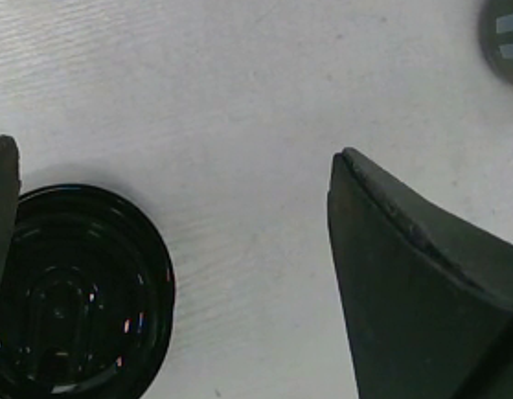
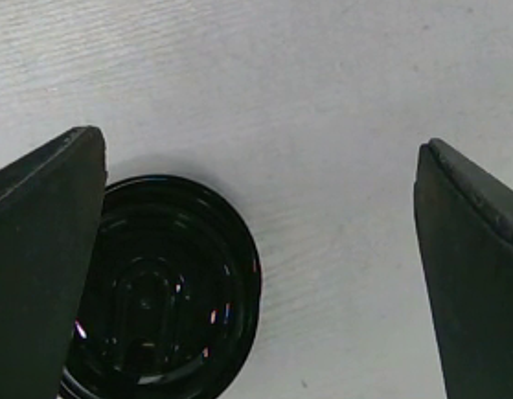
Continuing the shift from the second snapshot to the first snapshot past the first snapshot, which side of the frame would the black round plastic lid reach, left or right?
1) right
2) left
2) left
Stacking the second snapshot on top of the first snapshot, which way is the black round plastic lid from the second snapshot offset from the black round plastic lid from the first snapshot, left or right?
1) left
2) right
2) right
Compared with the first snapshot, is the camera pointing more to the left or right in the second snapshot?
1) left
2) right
1) left
